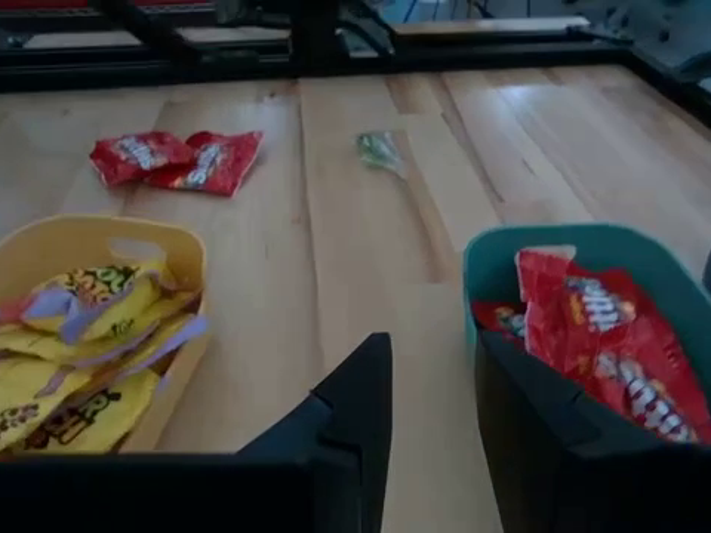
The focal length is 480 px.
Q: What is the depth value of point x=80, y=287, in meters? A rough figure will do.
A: 0.22m.
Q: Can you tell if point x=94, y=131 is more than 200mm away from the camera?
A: Yes.
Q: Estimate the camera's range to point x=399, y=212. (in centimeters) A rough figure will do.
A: 35cm.
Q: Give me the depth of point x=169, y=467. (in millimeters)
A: 36mm.
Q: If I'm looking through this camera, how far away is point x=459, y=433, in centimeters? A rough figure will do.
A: 22cm.
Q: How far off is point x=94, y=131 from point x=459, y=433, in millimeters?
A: 418mm.
